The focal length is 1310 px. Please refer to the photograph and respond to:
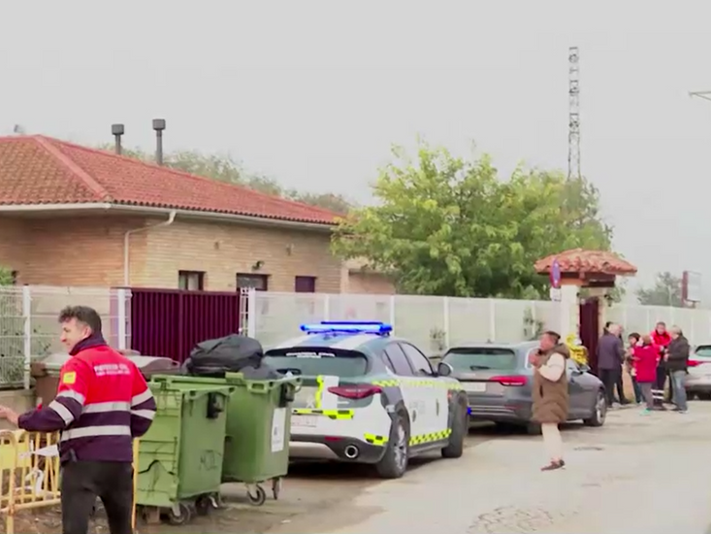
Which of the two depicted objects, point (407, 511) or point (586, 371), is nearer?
point (407, 511)

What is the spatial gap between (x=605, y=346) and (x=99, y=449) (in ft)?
65.1

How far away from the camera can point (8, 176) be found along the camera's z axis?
25619 mm

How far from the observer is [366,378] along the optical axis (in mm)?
13765

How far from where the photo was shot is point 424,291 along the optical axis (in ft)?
101

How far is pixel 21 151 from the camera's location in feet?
90.4

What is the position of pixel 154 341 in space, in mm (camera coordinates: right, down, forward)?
(-2589, 957, 16785)

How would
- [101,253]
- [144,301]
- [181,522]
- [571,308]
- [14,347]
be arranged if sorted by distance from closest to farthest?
[181,522] < [14,347] < [144,301] < [101,253] < [571,308]

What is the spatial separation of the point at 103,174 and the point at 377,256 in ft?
24.6

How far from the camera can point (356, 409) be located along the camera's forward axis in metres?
13.5

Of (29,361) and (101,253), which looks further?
(101,253)

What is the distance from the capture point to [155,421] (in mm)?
10526

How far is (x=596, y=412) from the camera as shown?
21.7 meters

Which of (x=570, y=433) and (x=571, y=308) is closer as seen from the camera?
(x=570, y=433)

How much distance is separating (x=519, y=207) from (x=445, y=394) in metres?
16.1

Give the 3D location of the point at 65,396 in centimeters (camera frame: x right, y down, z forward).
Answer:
(-162, 73, 727)

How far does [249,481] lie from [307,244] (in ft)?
61.0

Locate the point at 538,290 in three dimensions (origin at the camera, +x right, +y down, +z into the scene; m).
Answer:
(4.54, 0.59, 32.50)

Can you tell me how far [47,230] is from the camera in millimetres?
25311

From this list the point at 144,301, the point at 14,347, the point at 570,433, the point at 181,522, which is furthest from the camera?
the point at 570,433

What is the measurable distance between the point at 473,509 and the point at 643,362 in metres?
15.0

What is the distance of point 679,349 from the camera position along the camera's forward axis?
84.8 feet

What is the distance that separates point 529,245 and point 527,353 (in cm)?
1260
